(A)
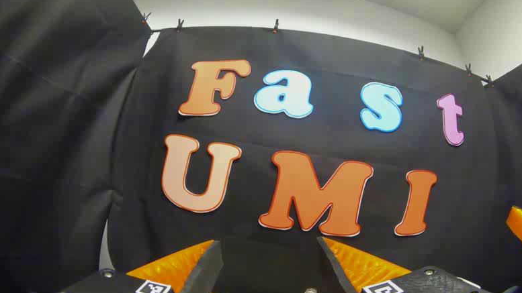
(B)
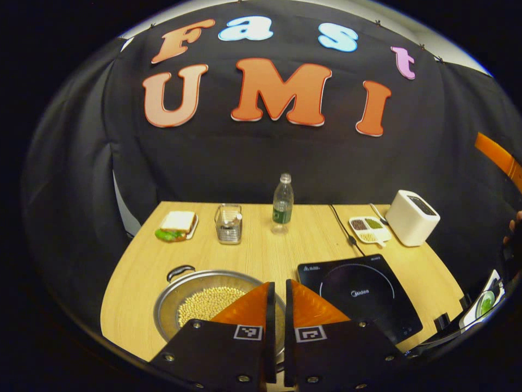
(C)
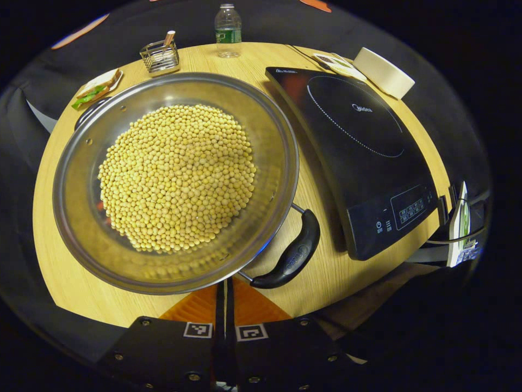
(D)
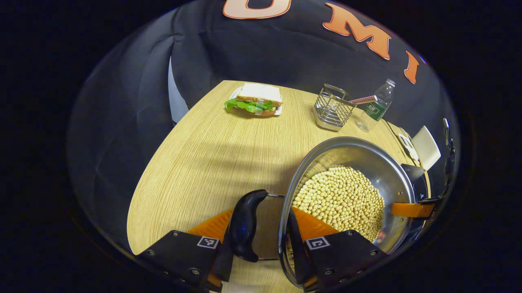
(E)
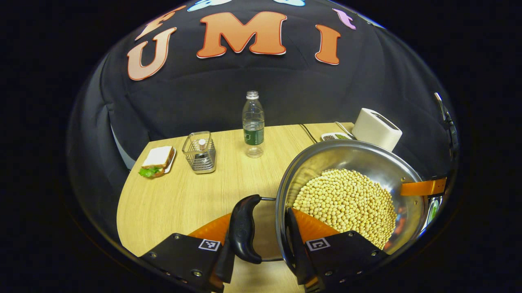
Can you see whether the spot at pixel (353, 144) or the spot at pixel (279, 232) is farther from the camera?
spot at pixel (353, 144)
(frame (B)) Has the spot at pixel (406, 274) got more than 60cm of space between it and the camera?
No
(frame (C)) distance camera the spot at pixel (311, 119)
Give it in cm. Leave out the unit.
19.7
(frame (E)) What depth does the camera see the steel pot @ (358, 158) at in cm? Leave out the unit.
18.7
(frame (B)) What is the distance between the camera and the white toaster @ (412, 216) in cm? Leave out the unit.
39.3
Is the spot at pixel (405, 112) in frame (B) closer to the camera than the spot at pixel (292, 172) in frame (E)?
No
